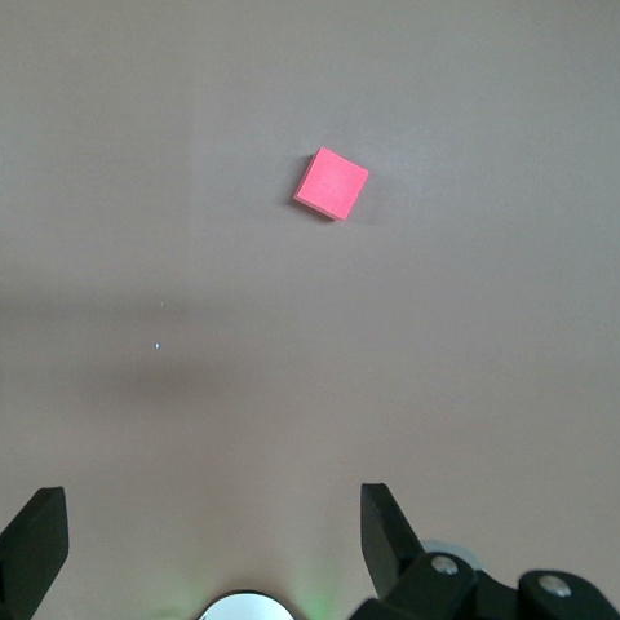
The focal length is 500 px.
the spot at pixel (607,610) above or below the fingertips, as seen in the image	below
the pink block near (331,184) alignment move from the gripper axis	right 4 in and up 6 in
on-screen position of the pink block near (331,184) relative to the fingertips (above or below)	above
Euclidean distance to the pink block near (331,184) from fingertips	18 in
